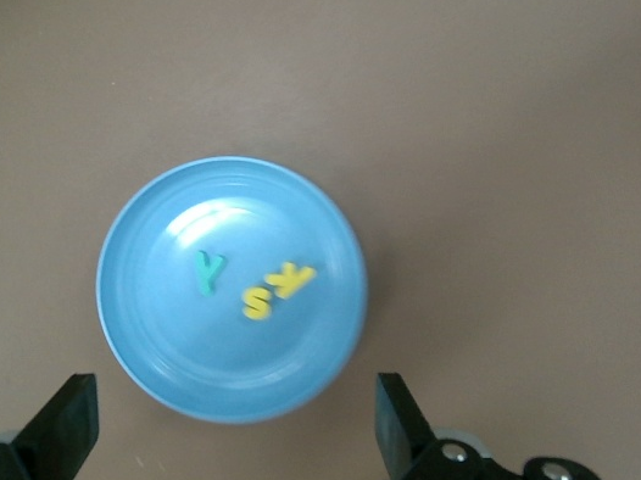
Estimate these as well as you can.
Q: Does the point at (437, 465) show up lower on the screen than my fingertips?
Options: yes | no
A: yes
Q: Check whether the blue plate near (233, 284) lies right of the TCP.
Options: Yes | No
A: No
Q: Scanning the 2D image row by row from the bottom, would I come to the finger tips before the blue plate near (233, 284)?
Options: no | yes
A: yes
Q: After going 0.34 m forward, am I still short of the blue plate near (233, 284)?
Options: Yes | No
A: No
